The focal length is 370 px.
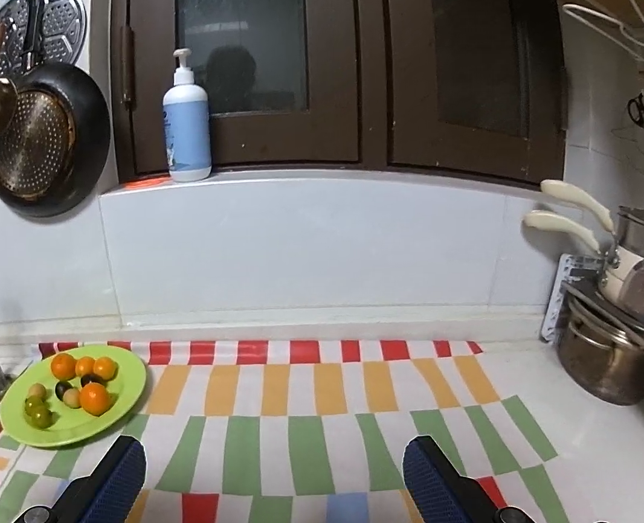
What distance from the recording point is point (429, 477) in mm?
88

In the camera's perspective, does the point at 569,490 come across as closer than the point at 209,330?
Yes

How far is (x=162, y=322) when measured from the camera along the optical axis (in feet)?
1.680

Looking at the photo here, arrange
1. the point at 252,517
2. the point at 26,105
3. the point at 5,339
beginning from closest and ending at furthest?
the point at 252,517, the point at 26,105, the point at 5,339

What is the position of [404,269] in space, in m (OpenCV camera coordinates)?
(0.120, 0.009, 0.537)

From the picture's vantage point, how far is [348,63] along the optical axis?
0.498m

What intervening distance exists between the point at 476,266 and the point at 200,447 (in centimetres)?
46.6

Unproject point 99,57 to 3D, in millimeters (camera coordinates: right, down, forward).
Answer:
(-294, -312, 405)

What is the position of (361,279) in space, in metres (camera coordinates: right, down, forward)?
(0.057, 0.025, 0.533)

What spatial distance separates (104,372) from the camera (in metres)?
0.418

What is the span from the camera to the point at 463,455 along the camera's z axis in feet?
1.119

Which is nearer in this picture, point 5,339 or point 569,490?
point 569,490

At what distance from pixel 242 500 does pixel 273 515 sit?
3.3 centimetres

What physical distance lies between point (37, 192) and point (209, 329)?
320 millimetres

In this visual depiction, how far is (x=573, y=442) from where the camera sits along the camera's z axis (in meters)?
0.349

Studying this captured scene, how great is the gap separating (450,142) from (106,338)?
0.615 meters

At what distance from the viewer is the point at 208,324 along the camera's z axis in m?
0.516

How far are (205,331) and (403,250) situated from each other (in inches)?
12.14

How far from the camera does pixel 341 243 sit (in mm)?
513

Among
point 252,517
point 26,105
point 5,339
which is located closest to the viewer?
point 252,517

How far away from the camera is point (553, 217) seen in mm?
485

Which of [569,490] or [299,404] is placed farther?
[299,404]

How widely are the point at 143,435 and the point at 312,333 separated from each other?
27.5 centimetres
